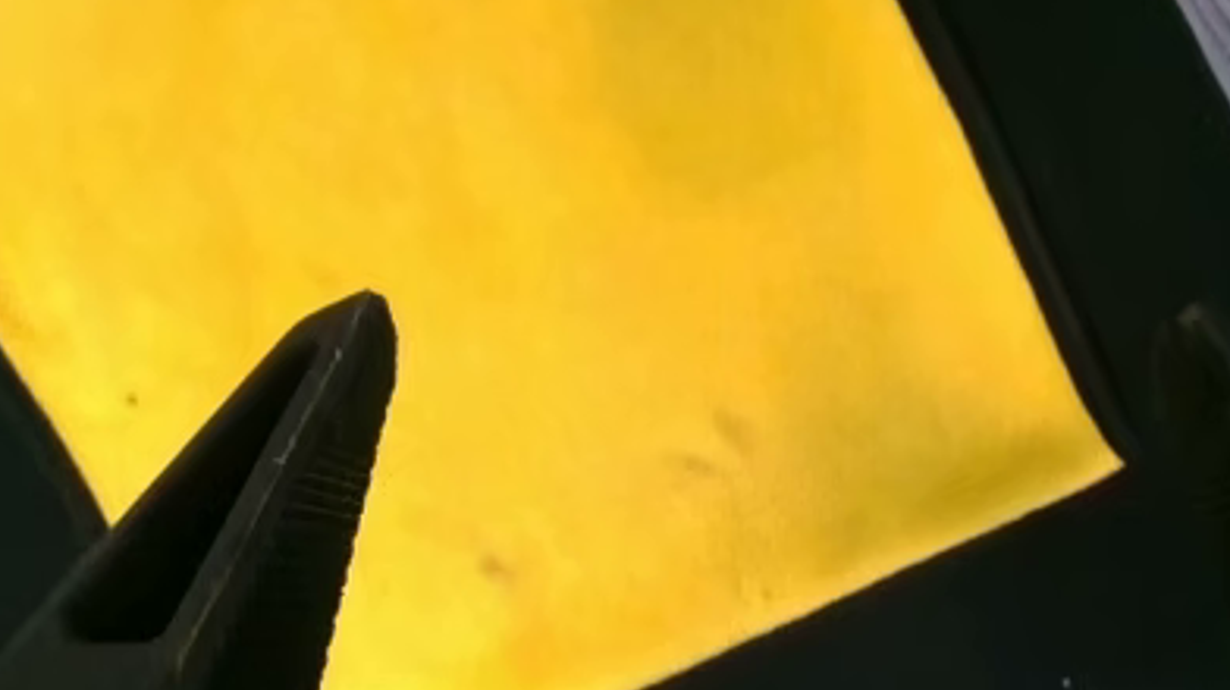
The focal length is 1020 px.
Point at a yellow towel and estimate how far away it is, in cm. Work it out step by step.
Pixel: (538, 98)
Opposite edges: (66, 439), (915, 41)
Span in pixels = sqrt((915 - 66)^2 + (439 - 41)^2) = 938 px
Physical span: about 27.6 cm
Distance from the camera = focal length * physical span / span in pixels = 1020 * 27.6 / 938 = 30.0 cm
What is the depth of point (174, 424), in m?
0.304
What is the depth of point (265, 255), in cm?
29.6
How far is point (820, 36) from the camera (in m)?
0.281
